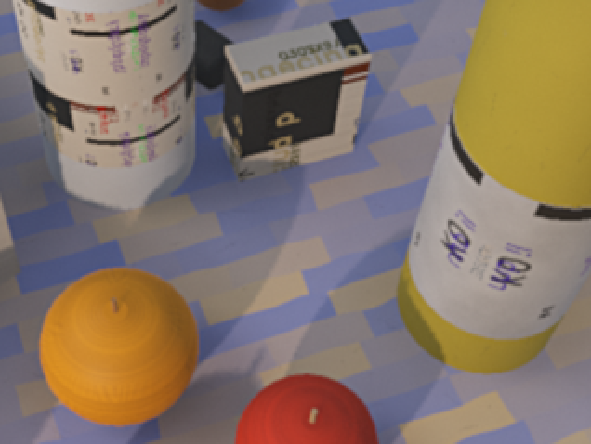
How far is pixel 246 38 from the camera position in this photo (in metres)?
0.662

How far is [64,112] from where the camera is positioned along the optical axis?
1.689 ft

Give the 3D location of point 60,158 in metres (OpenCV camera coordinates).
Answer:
(-0.129, -0.035, 0.556)

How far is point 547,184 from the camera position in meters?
0.401

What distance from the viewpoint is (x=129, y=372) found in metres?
0.458

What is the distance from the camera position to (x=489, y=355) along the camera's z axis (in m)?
0.521

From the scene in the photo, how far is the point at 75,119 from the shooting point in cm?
51.6

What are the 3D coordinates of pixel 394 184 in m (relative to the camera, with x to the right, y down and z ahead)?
(0.059, -0.022, 0.604)

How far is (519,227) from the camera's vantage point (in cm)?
42.8

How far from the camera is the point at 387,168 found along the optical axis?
0.611 meters

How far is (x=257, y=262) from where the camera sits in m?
0.567

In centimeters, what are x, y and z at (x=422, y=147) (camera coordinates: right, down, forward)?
(7.8, -4.5, 62.1)
